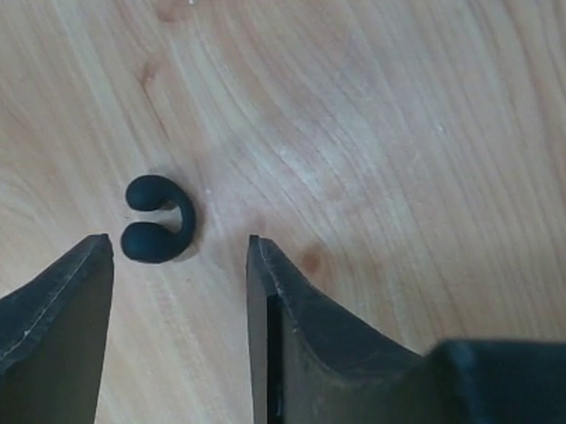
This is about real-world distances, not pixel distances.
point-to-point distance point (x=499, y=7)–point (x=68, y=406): 13.5 centimetres
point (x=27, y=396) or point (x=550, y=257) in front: point (x=27, y=396)
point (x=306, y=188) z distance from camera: 17.2 centimetres
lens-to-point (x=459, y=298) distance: 16.1 centimetres
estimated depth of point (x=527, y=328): 15.7 centimetres
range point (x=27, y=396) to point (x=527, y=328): 12.3 centimetres
